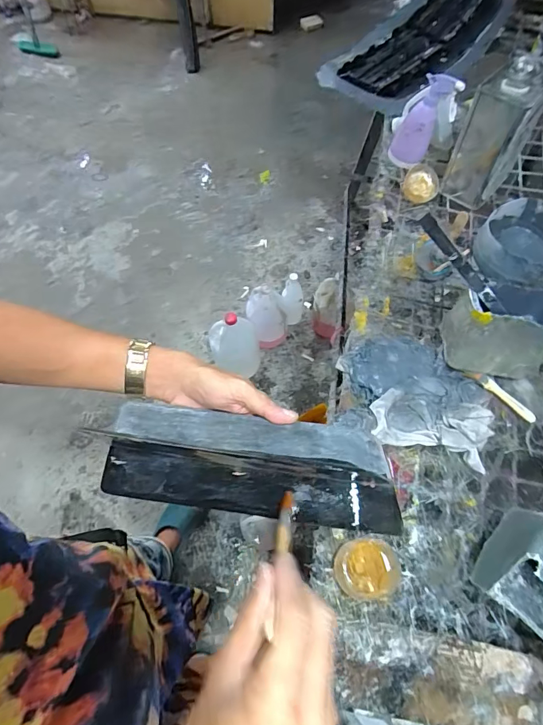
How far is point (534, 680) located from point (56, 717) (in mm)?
613

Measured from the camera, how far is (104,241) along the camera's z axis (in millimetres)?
1792

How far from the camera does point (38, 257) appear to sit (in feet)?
5.838

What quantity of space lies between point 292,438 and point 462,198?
0.838 metres

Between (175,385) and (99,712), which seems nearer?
(99,712)

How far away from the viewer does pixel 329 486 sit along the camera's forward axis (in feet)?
1.197

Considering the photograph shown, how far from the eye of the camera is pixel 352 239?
1.787 m

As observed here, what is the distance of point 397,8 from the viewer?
47.06 inches

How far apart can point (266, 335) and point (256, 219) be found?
2.167 ft

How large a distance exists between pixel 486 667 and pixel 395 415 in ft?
1.193

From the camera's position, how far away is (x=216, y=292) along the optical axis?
1.726 meters

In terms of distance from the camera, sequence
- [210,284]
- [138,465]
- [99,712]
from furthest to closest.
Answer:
[210,284], [138,465], [99,712]

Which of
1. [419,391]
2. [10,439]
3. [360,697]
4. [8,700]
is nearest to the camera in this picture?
[8,700]

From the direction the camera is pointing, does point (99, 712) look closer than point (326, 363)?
Yes

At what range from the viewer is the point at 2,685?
8.41 inches

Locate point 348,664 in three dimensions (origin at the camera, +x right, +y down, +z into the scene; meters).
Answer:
(0.103, 0.400, 0.547)

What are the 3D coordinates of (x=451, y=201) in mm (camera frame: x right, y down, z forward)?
(419, -373, 946)

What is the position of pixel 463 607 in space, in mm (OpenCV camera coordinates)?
(280, 356, 596)

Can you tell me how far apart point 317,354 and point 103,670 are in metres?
1.338

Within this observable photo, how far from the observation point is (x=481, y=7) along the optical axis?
111.9 cm

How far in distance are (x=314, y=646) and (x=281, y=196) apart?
199.2 centimetres

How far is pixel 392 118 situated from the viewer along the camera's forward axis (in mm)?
1024

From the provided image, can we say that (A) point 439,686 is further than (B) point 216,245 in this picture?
No
